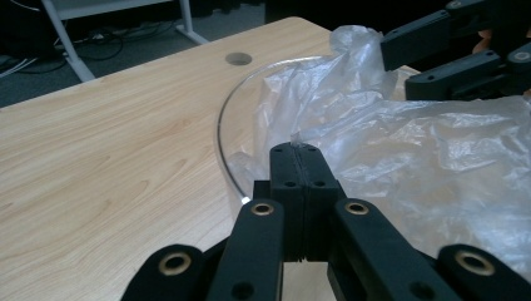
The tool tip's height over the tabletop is 6.7 inches.
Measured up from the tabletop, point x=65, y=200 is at 0.0 inches.
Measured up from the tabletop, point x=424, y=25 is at 7.7 inches.
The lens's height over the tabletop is 10.1 inches.
